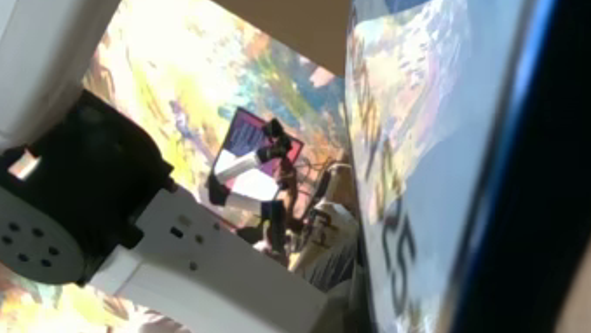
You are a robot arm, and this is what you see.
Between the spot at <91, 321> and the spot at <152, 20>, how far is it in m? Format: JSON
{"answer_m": 1.70}

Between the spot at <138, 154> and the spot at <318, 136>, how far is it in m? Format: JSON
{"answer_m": 2.40}

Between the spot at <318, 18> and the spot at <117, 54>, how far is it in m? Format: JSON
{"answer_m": 2.18}

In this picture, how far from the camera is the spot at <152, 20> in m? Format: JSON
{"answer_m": 2.71}

